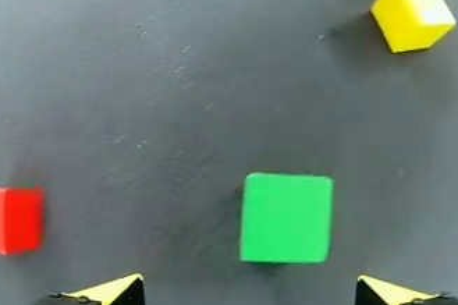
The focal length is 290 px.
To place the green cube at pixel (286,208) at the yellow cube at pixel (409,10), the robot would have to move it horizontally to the right in the image.
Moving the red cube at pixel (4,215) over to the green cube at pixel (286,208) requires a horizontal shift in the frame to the right.
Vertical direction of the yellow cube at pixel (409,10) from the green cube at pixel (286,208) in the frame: up
